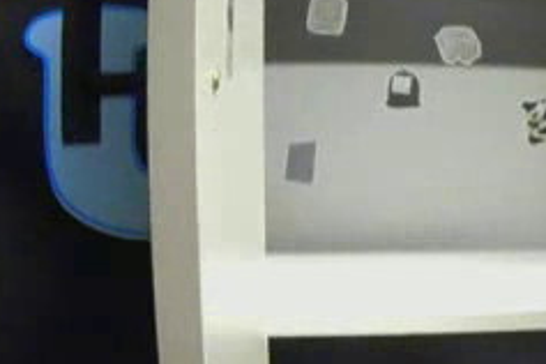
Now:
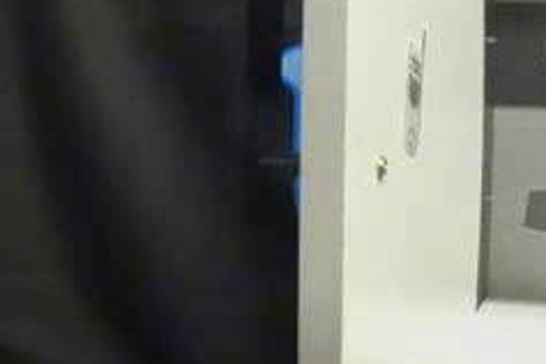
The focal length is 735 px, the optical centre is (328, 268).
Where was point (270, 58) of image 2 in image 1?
[23, 31]
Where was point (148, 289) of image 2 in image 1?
out of view
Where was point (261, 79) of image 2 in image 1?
[6, 50]
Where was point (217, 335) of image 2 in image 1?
out of view
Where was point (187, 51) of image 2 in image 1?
out of view
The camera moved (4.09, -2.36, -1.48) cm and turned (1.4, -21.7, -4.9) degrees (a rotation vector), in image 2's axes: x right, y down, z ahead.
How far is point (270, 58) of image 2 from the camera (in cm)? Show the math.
Match in image 1: (23, 31)
Lens distortion: too large to triangulate
Estimated depth ≈ 84.7 cm
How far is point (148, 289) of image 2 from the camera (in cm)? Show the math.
Match in image 1: out of view, so can't triangulate
Estimated depth ≈ 91.7 cm
